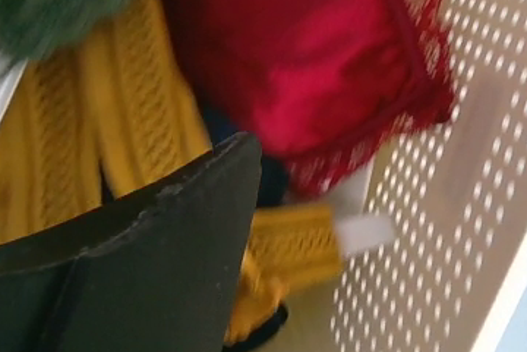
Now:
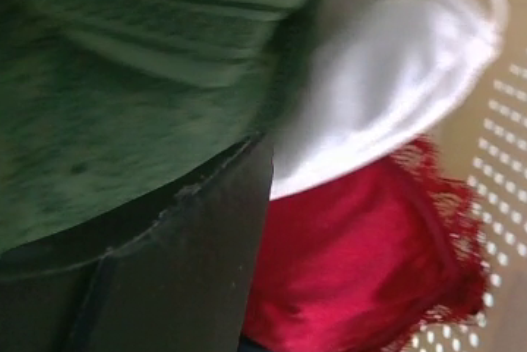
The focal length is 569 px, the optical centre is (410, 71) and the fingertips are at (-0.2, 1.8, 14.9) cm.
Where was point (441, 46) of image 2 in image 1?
out of view
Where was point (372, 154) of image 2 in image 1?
out of view
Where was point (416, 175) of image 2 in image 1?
out of view
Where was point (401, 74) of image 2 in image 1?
out of view
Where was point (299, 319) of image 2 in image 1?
[268, 87]
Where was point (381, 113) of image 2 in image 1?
out of view
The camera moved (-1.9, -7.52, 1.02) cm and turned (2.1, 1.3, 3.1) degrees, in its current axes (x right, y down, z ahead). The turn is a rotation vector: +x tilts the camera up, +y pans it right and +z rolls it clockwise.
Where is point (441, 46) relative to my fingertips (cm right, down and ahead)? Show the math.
In image 1: out of view, so can't triangulate
Estimated depth ≈ 18.0 cm
Right of the camera = (x - centre x) * depth / focal length = (441 - 410) * 18.0 / 569 = 1.0 cm
Down from the camera = (y - centre y) * depth / focal length = (46 - 71) * 18.0 / 569 = -0.8 cm
Offset = (right, down, depth) - fingertips = (1.0, -0.8, 18.0) - (-0.2, 1.8, 14.9) = (1.2, -2.6, 3.1) cm
Between the fingers? no
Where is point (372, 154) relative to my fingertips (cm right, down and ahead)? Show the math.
In image 1: out of view, so can't triangulate
Estimated depth ≈ 18.8 cm
Right of the camera = (x - centre x) * depth / focal length = (372 - 410) * 18.8 / 569 = -1.3 cm
Down from the camera = (y - centre y) * depth / focal length = (154 - 71) * 18.8 / 569 = 2.7 cm
Offset = (right, down, depth) - fingertips = (-1.3, 2.7, 18.8) - (-0.2, 1.8, 14.9) = (-1.1, 0.9, 3.9) cm
Between the fingers? no
